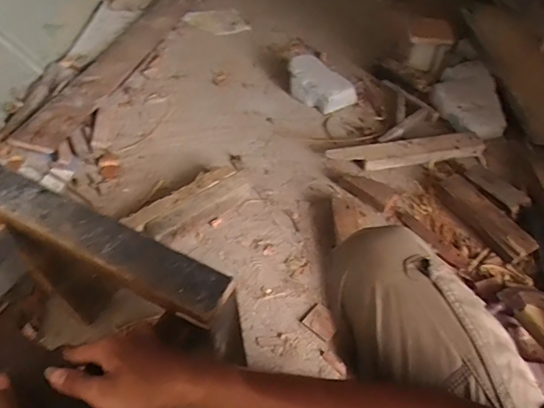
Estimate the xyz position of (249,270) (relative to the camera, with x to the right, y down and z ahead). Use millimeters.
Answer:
(-49, 141, 947)

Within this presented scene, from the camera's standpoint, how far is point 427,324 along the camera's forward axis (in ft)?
1.303

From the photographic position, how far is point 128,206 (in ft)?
3.479

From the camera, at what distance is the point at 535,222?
3.153 ft

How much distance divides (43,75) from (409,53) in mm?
1102

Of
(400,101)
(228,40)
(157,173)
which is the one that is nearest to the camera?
(157,173)

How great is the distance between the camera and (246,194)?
104.6 cm

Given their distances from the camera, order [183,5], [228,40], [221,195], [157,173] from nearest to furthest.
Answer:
[221,195]
[157,173]
[228,40]
[183,5]

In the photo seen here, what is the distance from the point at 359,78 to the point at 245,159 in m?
0.443

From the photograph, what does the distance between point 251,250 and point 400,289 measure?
23.12 inches

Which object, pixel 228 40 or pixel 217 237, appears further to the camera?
pixel 228 40

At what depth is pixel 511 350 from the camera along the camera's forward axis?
0.400 meters

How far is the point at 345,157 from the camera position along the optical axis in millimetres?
1133

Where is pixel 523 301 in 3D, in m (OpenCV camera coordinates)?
(0.474, 0.183, 0.841)

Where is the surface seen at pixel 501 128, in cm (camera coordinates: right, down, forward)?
(59.5, -19.6, 115.4)

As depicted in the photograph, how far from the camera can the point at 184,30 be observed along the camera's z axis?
148.5cm

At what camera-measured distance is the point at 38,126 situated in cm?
113.3

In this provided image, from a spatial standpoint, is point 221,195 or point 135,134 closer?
point 221,195

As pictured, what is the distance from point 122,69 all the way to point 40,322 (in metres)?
0.824

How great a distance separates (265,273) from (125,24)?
1.087m

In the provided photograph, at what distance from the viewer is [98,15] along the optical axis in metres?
1.533

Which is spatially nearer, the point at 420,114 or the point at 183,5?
the point at 420,114

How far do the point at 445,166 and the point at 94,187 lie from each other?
2.859 feet
